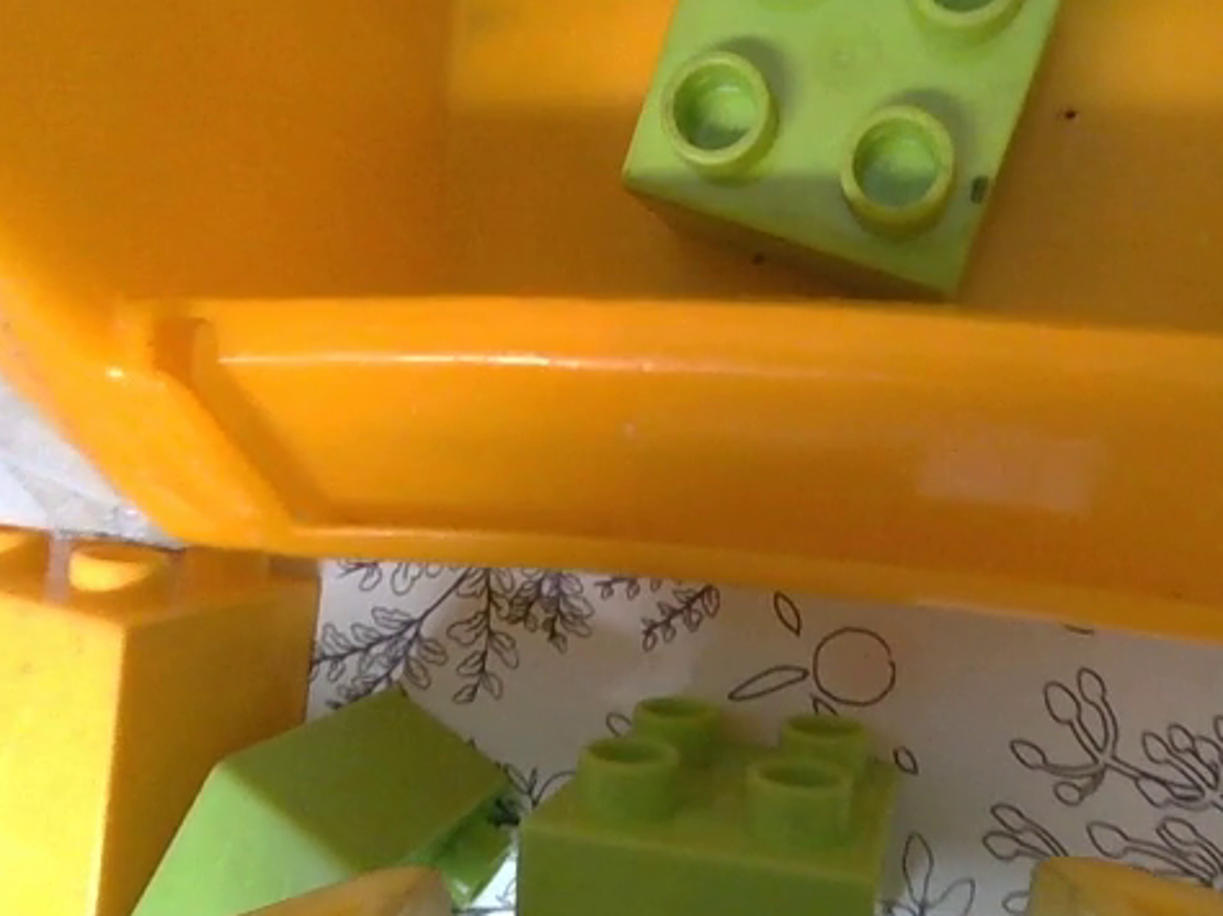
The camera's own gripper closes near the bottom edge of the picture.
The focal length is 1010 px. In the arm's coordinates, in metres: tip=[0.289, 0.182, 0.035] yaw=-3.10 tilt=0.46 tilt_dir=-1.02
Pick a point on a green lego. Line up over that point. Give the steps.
Green lego: pixel (850, 63)
Going straight down, the gripper lands at: (740, 909)
Error right in the picture ≈ 0.011 m
Error up in the picture ≈ 0.075 m
Picture right, in the arm's axes = (cos(yaw), sin(yaw)) = (cos(-3.10), sin(-3.10)) = (-0.999, -0.042)
Picture up, in the arm's axes = (-sin(yaw), cos(yaw)) = (0.042, -0.999)
Move = error right * picture right + error up * picture up = 0.011 * (-0.999, -0.042) + 0.075 * (0.042, -0.999) = (-0.008, -0.075) m
New position = tip + move = (0.289, 0.182) + (-0.008, -0.075) = (0.281, 0.107) m
Distance to move = sqrt((-0.008)^2 + (-0.075)^2) = 0.075 m
Lined up to begin with (within 0.02 m)? 0.075 >= 0.02, so no
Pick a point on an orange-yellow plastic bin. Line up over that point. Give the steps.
Orange-yellow plastic bin: pixel (264, 192)
Going straight down, the gripper lands at: (740, 909)
Error right in the picture ≈ -0.035 m
Error up in the picture ≈ 0.065 m
Picture right, in the arm's axes = (cos(yaw), sin(yaw)) = (cos(-3.10), sin(-3.10)) = (-0.999, -0.042)
Picture up, in the arm's axes = (-sin(yaw), cos(yaw)) = (0.042, -0.999)
Move = error right * picture right + error up * picture up = -0.035 * (-0.999, -0.042) + 0.065 * (0.042, -0.999) = (0.038, -0.063) m
New position = tip + move = (0.289, 0.182) + (0.038, -0.063) = (0.327, 0.119) m
Distance to move = sqrt(0.038^2 + (-0.063)^2) = 0.074 m
Lined up to begin with (within 0.02 m)? 0.074 >= 0.02, so no
